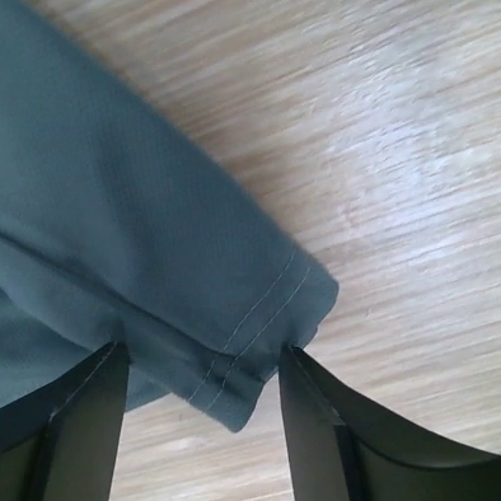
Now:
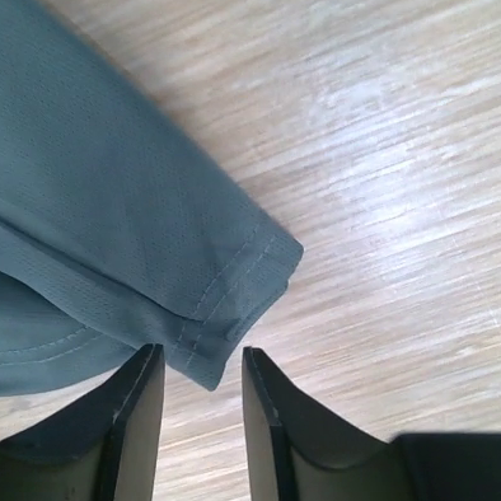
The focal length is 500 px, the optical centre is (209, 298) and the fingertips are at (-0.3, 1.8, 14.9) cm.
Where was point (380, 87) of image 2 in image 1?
[490, 153]
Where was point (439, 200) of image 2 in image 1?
out of view
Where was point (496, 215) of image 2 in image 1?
out of view
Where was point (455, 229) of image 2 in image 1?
out of view
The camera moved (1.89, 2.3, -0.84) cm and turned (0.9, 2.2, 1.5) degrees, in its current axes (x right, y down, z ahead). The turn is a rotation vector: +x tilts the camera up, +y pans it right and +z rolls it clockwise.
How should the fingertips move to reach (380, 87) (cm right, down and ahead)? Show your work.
Match in image 1: (490, 153)
Lens distortion: small
Corrected for the turn = (490, 153) rotated by (-0.9, -2.2, -1.5) degrees = (460, 157)
Shift in x = 460 - 380 = 80 px
Pixels from centre = 460 - 209 = 251 px
Depth = (focal length · move right - pixels from centre · move ahead) / shift = (500 · 1.89 - 251 · (-0.84)) / 80 = (945 - (-210.84)) / 80 = 1155.84 / 80 = 14.4 cm
Right of the camera = (x - centre x) · depth / focal length = (380 - 209) · 14.4 / 500 = 4.9 cm
Down from the camera = (y - centre y) · depth / focal length = (87 - 298) · 14.4 / 500 = -6.1 cm
Offset = (right, down, depth) - fingertips = (4.9, -6.1, 14.4) - (-0.3, 1.8, 14.9) = (5.2, -7.9, -0.5) cm
Between the fingers? no
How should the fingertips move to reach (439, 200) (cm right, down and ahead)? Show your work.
Match in image 1: out of view, so can't triangulate
Depth by eye ≈ 15.6 cm
Right of the camera = (x - centre x) · depth / focal length = (439 - 209) · 15.6 / 500 = 7.2 cm
Down from the camera = (y - centre y) · depth / focal length = (200 - 298) · 15.6 / 500 = -3.1 cm
Offset = (right, down, depth) - fingertips = (7.2, -3.1, 15.6) - (-0.3, 1.8, 14.9) = (7.5, -4.9, 0.7) cm
Between the fingers? no
